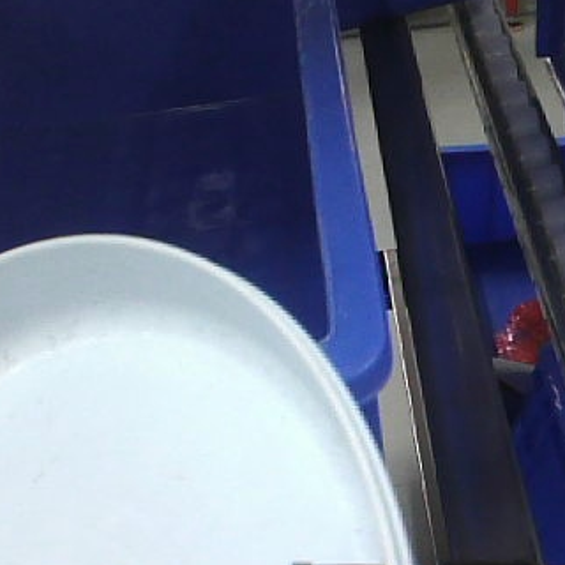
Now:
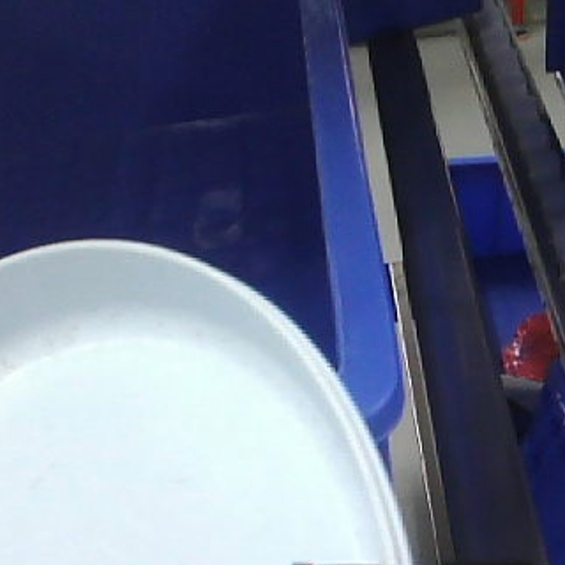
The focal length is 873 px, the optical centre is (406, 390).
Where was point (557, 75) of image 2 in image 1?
[547, 60]
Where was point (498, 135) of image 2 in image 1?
[489, 118]
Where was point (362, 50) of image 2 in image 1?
[355, 37]
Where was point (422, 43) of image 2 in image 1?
[416, 33]
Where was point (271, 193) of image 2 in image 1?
[265, 177]
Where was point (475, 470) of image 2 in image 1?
[466, 442]
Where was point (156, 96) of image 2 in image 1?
[151, 81]
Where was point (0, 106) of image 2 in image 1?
out of view
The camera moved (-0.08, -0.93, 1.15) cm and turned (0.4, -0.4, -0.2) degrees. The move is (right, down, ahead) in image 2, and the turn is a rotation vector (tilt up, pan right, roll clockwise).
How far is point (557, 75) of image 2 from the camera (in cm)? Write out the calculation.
Same point in image 1: (547, 60)
Lens distortion: small
Without the rotation = (547, 60) rotated by (-0.4, 0.4, 0.2) degrees = (554, 67)
Shift in y = 67 - 75 = -8 px, too small to triangulate
Depth by eye: about 68.2 cm
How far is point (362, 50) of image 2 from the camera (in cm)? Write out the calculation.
Same point in image 1: (355, 37)
Lens distortion: small
Without the rotation = (355, 37) rotated by (-0.4, 0.4, 0.2) degrees = (362, 44)
Shift in y = 44 - 50 = -6 px, too small to triangulate
Depth by eye: about 68.5 cm
